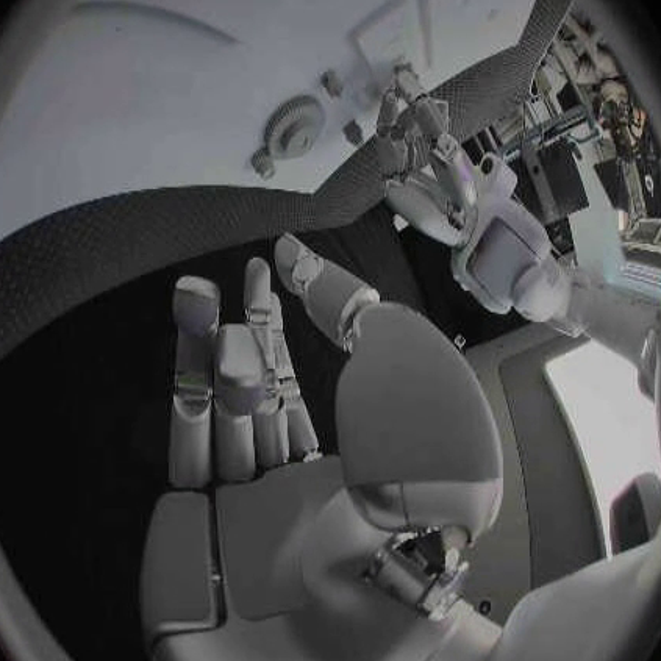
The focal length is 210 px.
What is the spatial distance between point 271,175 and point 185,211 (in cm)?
9.6

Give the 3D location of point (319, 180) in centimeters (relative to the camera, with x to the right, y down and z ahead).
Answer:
(-1.6, -19.4, 30.8)

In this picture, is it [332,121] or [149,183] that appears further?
[332,121]

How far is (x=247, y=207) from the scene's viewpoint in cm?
25.7

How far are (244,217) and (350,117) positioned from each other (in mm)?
182

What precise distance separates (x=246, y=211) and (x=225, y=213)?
0.037 meters

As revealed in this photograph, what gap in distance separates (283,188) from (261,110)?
0.461 feet

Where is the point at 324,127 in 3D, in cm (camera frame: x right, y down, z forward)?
(-0.5, -18.0, 19.2)

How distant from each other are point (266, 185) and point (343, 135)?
0.110m

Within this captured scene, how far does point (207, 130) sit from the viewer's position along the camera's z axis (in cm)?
11.3

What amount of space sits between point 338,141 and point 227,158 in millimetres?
149

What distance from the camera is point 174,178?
0.420ft

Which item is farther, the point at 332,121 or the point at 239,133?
the point at 332,121

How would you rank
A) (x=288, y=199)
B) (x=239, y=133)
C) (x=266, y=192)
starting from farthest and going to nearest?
(x=288, y=199), (x=266, y=192), (x=239, y=133)

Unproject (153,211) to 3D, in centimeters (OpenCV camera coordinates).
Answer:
(-16.2, -9.0, 14.1)

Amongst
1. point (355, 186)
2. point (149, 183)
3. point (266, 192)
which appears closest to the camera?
point (149, 183)

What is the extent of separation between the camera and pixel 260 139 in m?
0.158

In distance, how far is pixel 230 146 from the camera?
0.142 metres

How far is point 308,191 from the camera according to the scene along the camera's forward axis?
32.3 centimetres

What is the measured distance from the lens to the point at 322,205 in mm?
437

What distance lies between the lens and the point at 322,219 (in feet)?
1.736

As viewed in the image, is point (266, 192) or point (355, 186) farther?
point (355, 186)

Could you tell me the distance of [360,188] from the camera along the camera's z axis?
1.520ft
